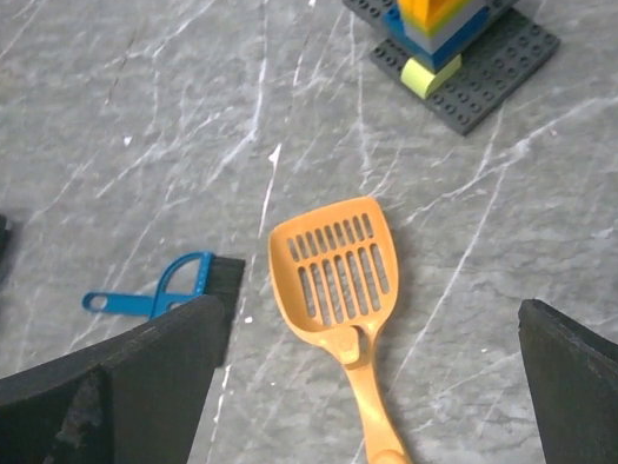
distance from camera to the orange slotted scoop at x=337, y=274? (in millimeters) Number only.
440
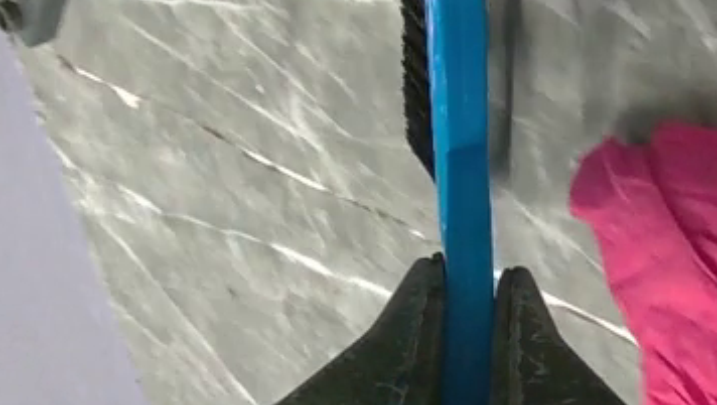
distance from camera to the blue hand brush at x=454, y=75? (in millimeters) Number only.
121
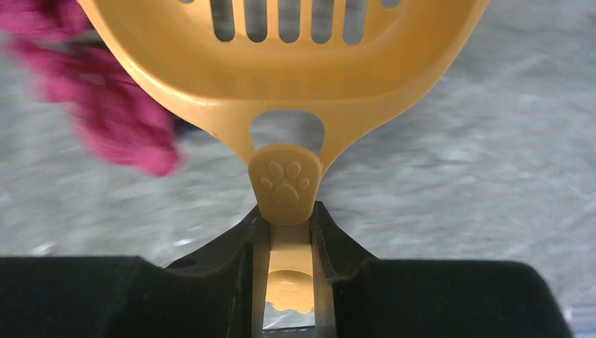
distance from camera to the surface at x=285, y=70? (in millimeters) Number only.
99
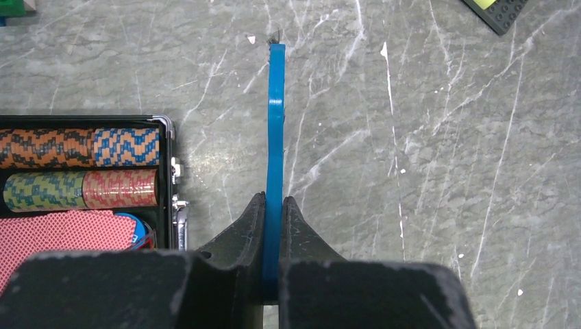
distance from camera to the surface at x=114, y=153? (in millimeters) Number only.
294
